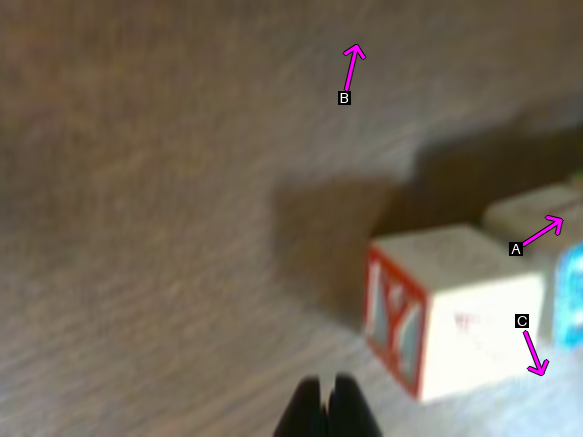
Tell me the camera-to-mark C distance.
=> Estimated at 188 mm.
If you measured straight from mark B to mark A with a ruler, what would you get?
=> Around 72 mm.
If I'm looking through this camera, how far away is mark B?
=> Its depth is about 126 mm.
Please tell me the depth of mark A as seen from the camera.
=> 143 mm or so.
